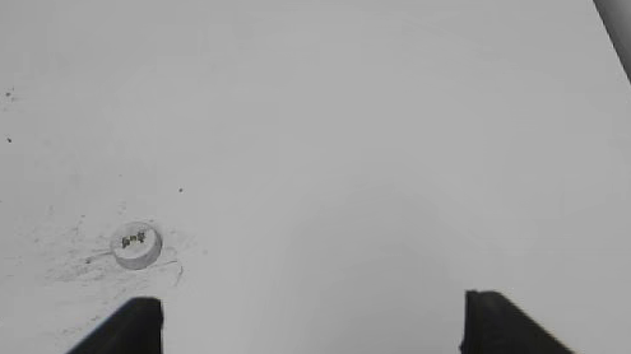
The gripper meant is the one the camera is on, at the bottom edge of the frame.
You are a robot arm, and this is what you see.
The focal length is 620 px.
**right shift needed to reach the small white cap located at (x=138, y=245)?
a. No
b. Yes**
a

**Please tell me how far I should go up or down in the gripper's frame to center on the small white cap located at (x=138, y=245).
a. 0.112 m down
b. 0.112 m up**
a

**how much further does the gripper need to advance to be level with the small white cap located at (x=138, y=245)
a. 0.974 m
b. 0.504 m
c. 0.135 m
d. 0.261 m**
d

